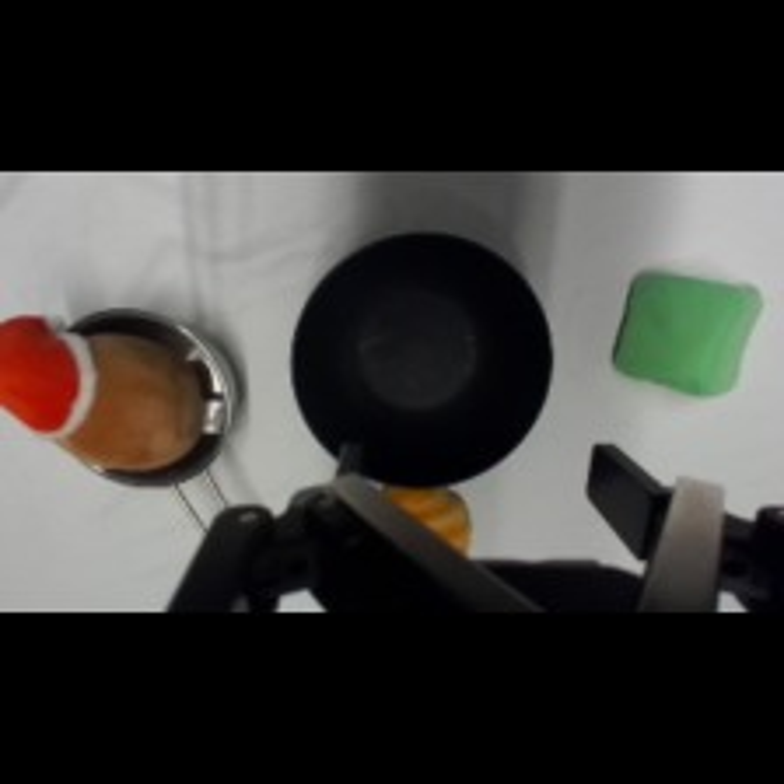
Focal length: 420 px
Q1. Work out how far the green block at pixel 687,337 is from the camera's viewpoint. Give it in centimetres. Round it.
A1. 30 centimetres.

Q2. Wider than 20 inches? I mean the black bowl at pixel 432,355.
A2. No.

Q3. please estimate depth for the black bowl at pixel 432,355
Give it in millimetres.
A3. 340 millimetres.

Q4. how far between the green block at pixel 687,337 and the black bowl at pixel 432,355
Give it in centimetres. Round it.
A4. 18 centimetres.

